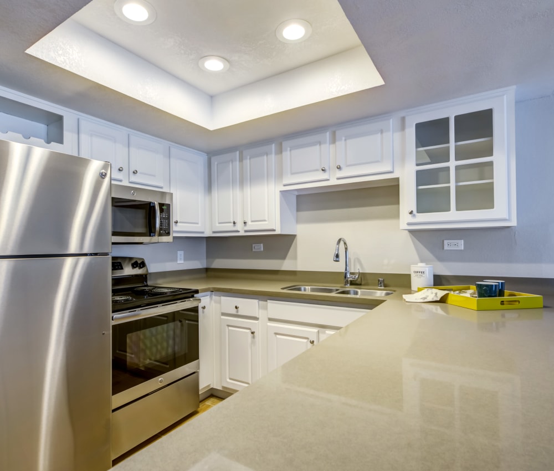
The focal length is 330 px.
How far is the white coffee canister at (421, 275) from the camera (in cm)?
211.7
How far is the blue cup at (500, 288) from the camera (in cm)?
161.0
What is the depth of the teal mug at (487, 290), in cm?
155.6
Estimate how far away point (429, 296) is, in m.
1.75
